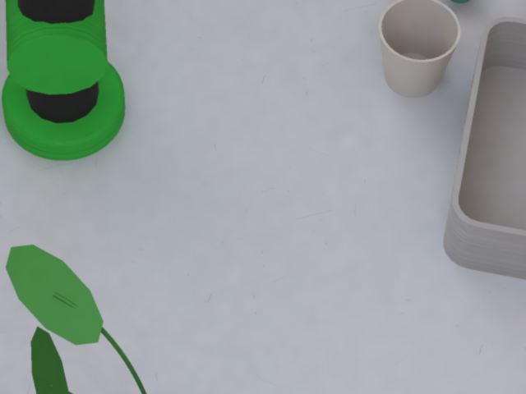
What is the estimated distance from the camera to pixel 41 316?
5.148 ft

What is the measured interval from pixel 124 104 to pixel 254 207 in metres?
0.185

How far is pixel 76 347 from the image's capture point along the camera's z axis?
1.985m

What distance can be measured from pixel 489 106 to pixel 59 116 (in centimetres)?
47.3

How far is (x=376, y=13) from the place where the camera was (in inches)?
87.45

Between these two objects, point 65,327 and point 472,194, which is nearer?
point 65,327

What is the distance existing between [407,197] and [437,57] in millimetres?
153

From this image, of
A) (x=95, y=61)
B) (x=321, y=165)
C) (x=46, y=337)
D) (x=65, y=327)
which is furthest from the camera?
(x=321, y=165)

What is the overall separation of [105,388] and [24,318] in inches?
4.59

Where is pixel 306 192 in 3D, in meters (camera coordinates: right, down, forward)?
(0.046, -0.005, 2.091)

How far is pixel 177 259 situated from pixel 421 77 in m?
0.334

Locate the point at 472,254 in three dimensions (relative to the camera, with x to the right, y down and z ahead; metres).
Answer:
(0.217, 0.059, 2.021)

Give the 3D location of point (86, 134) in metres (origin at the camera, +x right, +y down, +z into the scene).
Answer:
(-0.188, -0.067, 2.081)

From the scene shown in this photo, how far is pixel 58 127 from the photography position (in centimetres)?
208.4

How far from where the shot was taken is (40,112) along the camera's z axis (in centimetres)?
207.9

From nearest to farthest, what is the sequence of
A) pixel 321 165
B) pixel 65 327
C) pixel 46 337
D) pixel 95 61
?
pixel 65 327 → pixel 46 337 → pixel 95 61 → pixel 321 165

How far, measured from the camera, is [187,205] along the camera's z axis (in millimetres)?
2078

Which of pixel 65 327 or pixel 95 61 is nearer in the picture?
pixel 65 327

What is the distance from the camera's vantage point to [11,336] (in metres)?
1.989

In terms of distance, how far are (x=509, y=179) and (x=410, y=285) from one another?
0.172 m

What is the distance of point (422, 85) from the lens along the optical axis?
213.3 cm

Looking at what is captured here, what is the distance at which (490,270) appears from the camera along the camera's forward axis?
6.696ft
